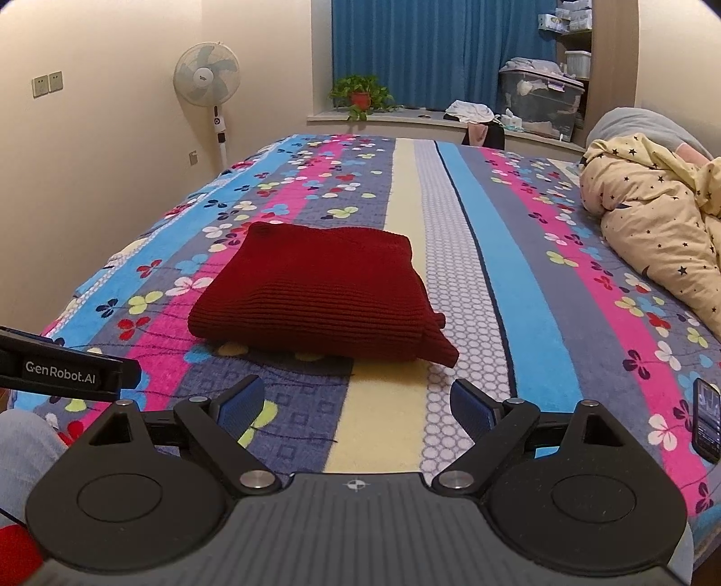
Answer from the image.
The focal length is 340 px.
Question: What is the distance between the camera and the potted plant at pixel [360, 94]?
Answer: 76.2 in

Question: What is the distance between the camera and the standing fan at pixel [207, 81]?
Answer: 59.4 in

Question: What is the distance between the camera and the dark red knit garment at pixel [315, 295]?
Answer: 14.8 in

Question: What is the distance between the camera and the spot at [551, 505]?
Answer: 1.7 in

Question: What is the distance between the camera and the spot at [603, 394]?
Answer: 13.7 in

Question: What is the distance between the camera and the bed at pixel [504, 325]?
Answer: 18.0 in

